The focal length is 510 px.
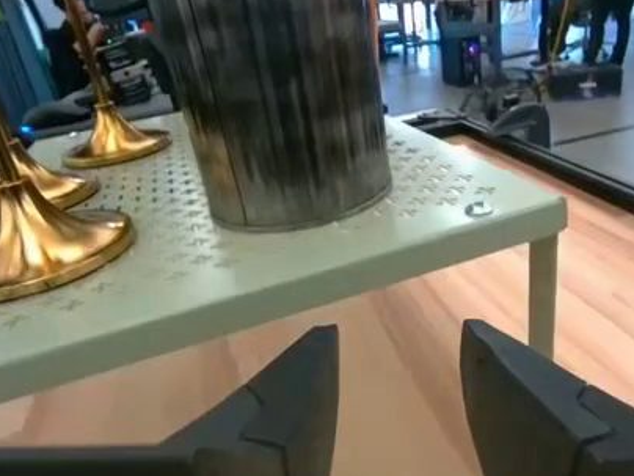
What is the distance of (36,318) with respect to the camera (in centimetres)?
16.0

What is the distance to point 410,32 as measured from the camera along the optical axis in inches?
194.73

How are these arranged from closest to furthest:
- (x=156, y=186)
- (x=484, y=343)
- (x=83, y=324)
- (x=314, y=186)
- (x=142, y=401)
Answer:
(x=484, y=343) < (x=83, y=324) < (x=314, y=186) < (x=156, y=186) < (x=142, y=401)

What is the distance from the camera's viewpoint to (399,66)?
5048 mm

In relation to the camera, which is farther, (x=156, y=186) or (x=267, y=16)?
(x=156, y=186)

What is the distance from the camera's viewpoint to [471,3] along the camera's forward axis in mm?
4759

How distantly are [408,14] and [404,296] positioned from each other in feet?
16.679

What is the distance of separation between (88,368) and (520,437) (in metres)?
0.119

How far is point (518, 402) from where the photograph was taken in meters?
0.074

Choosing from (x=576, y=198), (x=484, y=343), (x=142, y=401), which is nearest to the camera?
(x=484, y=343)

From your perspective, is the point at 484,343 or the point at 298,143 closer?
the point at 484,343

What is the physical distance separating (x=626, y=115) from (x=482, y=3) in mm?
1963

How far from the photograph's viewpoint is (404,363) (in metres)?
0.331

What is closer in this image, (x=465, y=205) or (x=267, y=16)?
(x=267, y=16)

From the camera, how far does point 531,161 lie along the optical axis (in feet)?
2.012

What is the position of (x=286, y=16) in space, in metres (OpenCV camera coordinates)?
(-0.009, -0.066, 0.154)

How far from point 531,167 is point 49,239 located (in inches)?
21.98

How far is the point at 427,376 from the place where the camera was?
31.6 cm

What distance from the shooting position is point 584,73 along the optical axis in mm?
4199

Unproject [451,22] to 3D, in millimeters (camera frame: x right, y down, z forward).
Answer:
(1258, -2003, 4687)

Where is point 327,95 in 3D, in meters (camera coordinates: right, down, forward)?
(0.004, -0.047, 0.167)

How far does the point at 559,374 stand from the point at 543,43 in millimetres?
5313

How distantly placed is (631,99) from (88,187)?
14.685 ft
